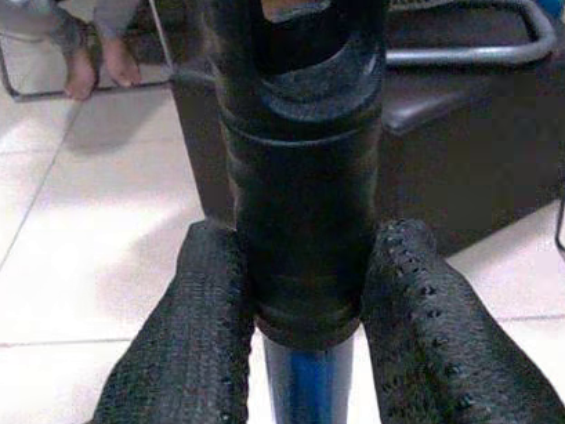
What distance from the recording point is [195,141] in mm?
896

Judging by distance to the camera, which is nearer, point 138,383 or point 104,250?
point 138,383

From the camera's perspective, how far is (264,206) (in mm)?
82

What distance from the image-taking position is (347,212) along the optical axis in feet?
0.272

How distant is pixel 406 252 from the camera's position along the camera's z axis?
0.084 metres

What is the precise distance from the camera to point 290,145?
2.87 inches

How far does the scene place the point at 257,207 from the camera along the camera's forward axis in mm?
83

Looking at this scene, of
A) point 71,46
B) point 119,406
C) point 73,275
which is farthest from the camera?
point 71,46

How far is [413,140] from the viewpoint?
0.701 metres

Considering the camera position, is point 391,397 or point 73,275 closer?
point 391,397

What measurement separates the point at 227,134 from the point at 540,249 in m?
0.927

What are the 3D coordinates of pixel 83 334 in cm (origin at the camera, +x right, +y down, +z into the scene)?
(-31.0, 19.2, 86.9)

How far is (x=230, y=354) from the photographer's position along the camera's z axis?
66 millimetres

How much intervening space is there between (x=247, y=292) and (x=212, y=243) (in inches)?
0.41

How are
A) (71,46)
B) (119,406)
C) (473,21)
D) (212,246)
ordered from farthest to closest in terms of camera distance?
(71,46), (473,21), (212,246), (119,406)

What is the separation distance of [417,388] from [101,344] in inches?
33.73

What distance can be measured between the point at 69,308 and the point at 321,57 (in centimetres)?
92.5

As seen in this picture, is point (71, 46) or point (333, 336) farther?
point (71, 46)

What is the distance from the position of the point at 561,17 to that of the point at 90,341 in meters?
0.998

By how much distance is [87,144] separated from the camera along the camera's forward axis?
1.247 metres

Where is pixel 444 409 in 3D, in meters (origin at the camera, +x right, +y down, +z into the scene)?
(0.018, 0.021, 0.061)

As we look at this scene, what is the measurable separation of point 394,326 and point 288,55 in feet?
0.130

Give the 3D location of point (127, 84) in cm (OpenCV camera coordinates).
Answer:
(-39.8, -32.8, 142.2)
